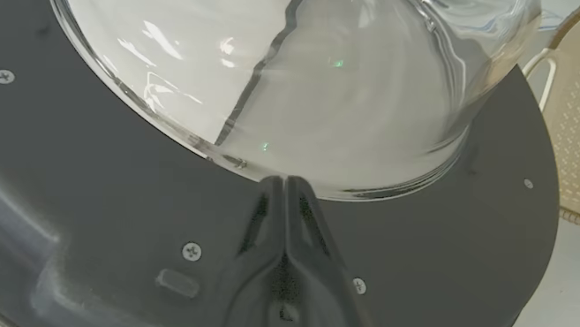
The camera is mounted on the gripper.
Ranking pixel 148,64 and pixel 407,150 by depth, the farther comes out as pixel 407,150.
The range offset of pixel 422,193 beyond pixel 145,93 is 1.3 in.
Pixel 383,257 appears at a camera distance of 6.4 in.
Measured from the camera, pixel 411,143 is 6.8 in away.
